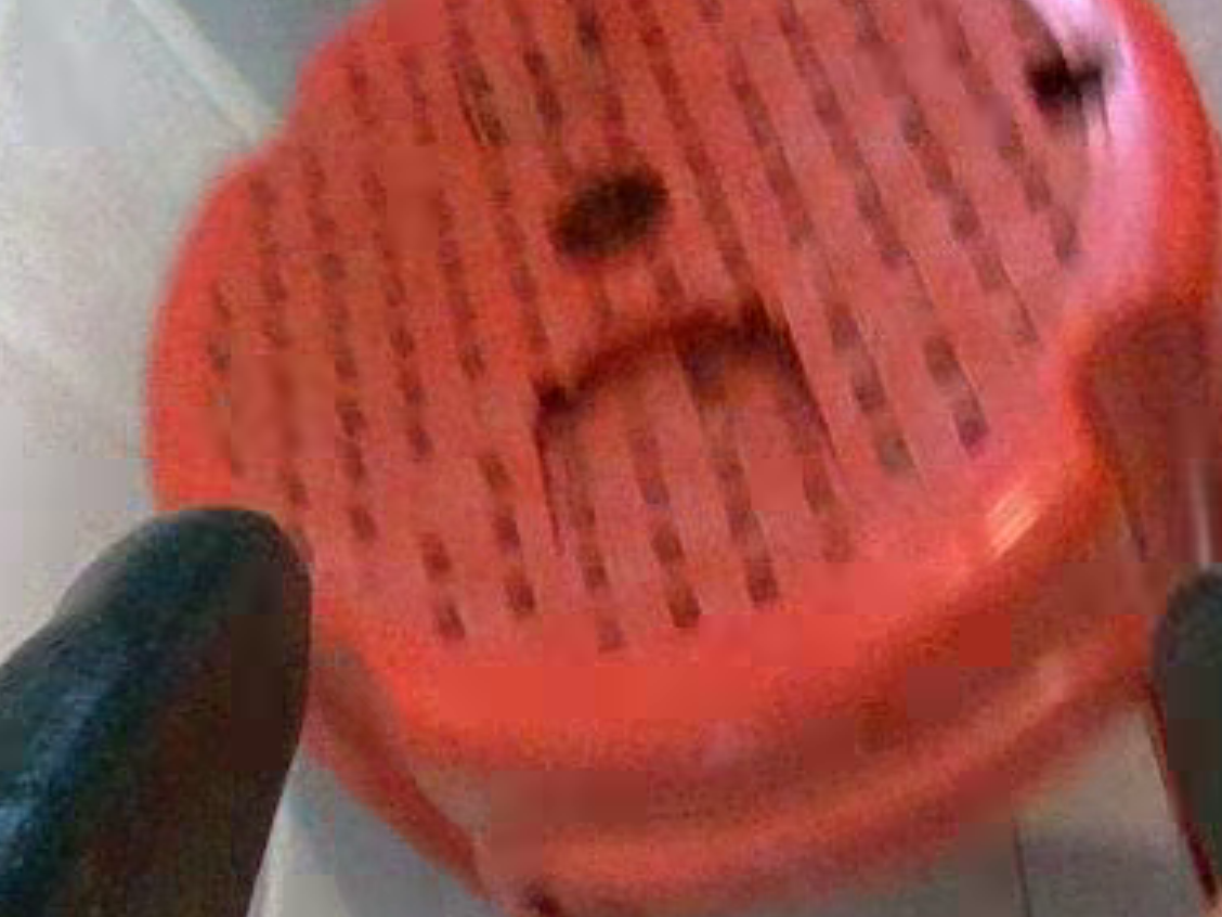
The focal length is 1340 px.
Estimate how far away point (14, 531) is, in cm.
43.5
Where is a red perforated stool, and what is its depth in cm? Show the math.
Position in the image: (723, 323)
Opposite edges: (423, 847), (1153, 12)
Span in the image = √((1153 − 423)² + (847 − 12)²) = 1109 px
Actual span ≈ 29.9 cm
Distance from the camera = focal length × actual span ÷ span in the image = 1340 × 29.9 ÷ 1109 = 36.1 cm
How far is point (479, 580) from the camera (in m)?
0.317
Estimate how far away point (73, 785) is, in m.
0.066
